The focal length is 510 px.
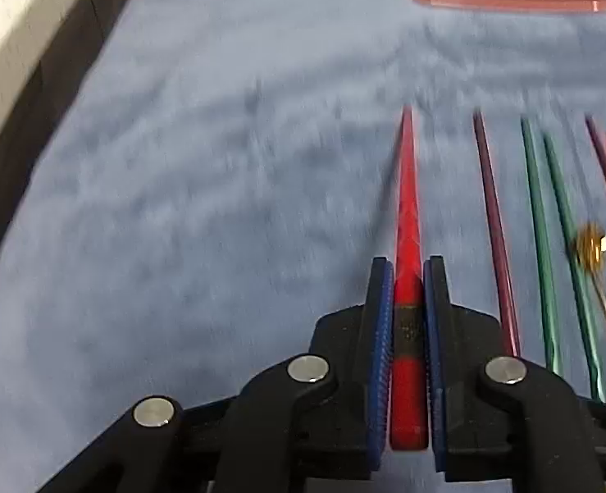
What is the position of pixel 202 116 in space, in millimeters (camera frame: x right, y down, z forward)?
(-60, -73, 287)

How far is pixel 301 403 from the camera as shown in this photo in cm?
7.4

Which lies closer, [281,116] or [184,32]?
[281,116]

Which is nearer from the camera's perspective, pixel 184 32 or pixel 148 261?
pixel 148 261

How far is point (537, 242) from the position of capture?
246mm

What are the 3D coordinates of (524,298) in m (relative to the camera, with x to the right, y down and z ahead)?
(0.108, 0.030, 0.235)

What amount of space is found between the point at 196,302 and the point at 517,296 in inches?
6.14

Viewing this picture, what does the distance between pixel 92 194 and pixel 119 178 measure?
0.060 ft

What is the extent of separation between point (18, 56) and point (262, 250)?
211 mm

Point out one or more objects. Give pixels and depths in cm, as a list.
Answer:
- blue cloth [242, 100]: 29.2 cm
- dark red chopstick [494, 230]: 24.9 cm
- gold spoon [592, 247]: 23.4 cm

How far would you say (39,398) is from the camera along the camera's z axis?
0.220 metres

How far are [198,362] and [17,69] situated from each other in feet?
0.726

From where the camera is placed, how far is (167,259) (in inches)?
9.68

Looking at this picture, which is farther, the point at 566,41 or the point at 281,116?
the point at 566,41

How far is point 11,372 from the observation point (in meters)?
0.226

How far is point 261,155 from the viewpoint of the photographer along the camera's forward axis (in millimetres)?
273

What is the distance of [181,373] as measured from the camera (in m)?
0.226

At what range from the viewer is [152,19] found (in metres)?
0.341
